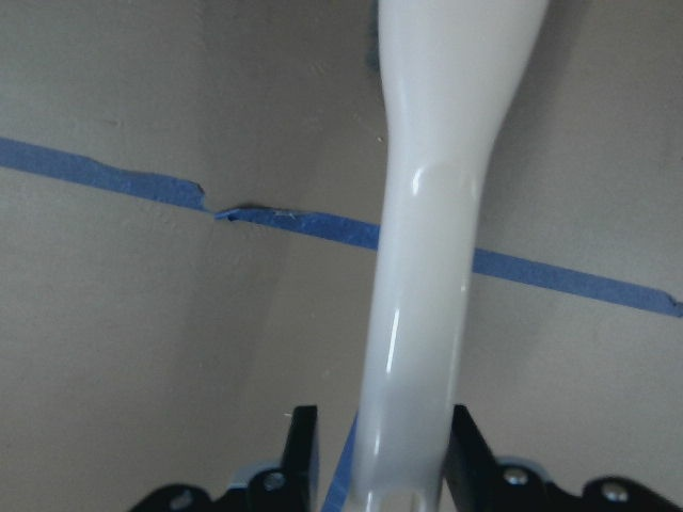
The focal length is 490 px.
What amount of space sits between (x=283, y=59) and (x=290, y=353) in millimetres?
112

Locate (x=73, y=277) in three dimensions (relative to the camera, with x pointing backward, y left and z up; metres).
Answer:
(-0.182, 0.102, -0.009)

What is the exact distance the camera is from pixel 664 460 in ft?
0.786

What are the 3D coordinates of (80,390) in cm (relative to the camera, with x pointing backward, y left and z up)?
(-20.4, 11.1, -5.7)

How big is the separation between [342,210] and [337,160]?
18 mm

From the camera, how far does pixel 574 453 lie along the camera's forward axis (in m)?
0.234

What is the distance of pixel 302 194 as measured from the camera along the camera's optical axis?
17.4 cm

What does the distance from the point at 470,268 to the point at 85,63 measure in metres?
0.132

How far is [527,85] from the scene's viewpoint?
6.41 inches

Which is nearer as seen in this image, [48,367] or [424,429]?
[424,429]

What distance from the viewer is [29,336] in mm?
192

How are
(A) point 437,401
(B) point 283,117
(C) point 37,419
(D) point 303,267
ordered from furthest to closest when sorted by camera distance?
(C) point 37,419 → (D) point 303,267 → (B) point 283,117 → (A) point 437,401

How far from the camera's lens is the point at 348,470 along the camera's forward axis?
231mm

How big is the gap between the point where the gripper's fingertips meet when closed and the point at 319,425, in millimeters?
65

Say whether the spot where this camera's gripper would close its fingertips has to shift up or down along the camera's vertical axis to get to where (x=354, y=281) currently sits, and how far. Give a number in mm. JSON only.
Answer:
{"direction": "up", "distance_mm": 49}

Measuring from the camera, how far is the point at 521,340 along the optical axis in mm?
205

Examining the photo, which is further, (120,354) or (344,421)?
(344,421)

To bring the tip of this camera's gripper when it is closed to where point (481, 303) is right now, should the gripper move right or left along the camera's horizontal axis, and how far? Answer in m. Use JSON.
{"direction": "right", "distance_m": 0.043}

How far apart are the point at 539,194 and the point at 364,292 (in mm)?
74

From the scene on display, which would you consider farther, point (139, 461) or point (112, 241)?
point (139, 461)

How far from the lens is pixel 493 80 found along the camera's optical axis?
4.15 inches

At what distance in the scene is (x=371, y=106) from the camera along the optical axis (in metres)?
0.163

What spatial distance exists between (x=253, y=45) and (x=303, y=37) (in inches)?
0.62

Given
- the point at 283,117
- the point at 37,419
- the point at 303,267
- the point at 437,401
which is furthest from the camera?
the point at 37,419

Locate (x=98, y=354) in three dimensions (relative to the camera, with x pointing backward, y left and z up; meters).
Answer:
(-0.197, 0.100, -0.041)

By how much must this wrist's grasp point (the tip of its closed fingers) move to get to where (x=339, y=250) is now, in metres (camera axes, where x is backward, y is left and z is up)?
(-0.024, 0.014, 0.061)

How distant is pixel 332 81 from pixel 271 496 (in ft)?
0.396
